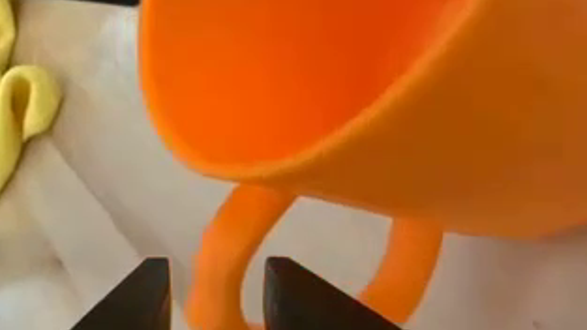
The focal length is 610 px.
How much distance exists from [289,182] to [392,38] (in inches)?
3.32

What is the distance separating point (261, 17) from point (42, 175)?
28.4cm

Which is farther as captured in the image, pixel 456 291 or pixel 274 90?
pixel 456 291

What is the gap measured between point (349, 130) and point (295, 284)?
0.026m

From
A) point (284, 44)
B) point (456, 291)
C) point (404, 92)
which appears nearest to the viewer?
point (404, 92)

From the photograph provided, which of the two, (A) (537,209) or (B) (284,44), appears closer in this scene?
(A) (537,209)

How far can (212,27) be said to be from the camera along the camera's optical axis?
13.6 centimetres

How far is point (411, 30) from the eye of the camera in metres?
0.169

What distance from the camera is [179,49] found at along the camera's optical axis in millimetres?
128

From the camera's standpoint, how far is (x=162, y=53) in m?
0.125

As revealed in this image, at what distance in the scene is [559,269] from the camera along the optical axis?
15.4 centimetres

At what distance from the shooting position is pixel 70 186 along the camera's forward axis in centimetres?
34.6

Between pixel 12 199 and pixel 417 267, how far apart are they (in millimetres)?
345

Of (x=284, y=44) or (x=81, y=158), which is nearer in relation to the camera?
(x=284, y=44)

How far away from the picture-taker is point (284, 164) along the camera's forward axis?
90 millimetres

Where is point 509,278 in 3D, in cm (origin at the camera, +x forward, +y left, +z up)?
(16.2, -5.1, -2.8)

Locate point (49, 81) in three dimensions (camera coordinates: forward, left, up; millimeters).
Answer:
(374, 156, 54)

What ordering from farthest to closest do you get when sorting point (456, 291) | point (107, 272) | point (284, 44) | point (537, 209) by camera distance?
1. point (107, 272)
2. point (456, 291)
3. point (284, 44)
4. point (537, 209)

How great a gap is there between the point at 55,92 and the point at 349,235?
256 mm

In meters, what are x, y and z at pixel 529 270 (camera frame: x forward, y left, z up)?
(0.159, -0.055, -0.025)

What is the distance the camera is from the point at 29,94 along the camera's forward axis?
38.3cm

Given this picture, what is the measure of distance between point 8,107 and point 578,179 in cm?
36.0

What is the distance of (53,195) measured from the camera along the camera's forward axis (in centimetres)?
36.1
